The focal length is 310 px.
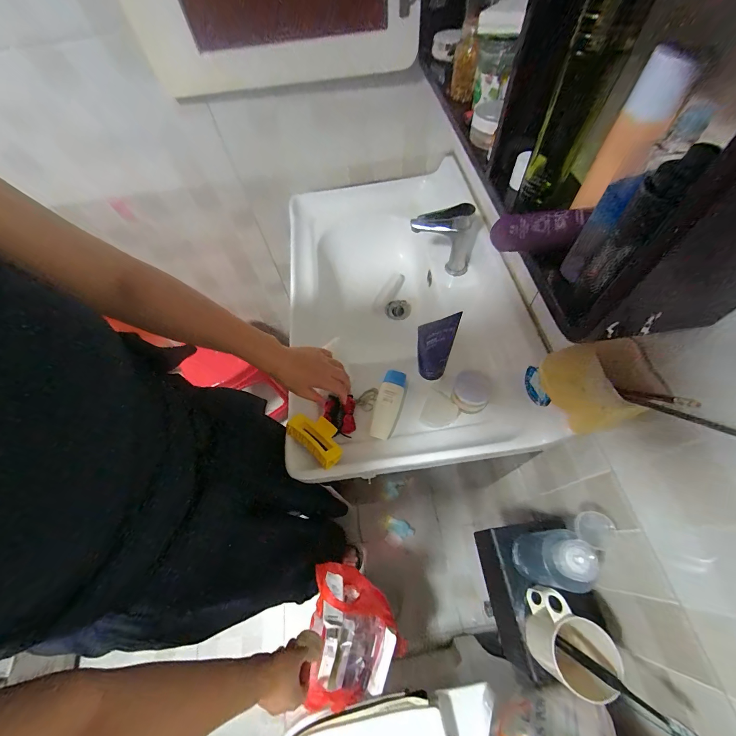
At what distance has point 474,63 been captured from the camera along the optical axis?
0.487 m

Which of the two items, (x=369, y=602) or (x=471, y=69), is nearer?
(x=471, y=69)

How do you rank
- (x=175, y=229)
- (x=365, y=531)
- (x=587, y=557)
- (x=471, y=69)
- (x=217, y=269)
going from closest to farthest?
(x=587, y=557) < (x=471, y=69) < (x=175, y=229) < (x=217, y=269) < (x=365, y=531)

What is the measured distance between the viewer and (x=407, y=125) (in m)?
0.783

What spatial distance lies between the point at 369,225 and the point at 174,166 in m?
0.523

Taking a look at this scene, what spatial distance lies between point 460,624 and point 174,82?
1636mm

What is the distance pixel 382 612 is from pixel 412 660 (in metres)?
0.420

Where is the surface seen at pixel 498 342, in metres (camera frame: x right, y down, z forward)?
(0.260, -0.052, 0.622)

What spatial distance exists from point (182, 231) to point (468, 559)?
4.627ft

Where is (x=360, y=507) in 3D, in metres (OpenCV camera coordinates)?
(-0.028, 0.531, 1.187)

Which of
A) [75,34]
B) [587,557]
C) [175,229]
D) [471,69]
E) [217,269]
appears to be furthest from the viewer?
[217,269]

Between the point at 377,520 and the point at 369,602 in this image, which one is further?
the point at 377,520

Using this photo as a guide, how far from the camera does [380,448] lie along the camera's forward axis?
0.541 m

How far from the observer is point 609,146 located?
0.319m

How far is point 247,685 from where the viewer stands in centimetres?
36.4

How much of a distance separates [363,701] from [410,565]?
0.452 metres

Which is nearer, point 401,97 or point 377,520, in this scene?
point 401,97

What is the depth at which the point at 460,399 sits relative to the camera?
1.811ft

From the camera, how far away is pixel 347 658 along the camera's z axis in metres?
0.700

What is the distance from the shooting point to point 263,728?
90.9 centimetres

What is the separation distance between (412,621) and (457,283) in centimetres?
105.9

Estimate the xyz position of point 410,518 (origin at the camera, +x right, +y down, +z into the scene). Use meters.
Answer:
(0.157, 0.561, 1.164)

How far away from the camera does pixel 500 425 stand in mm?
550
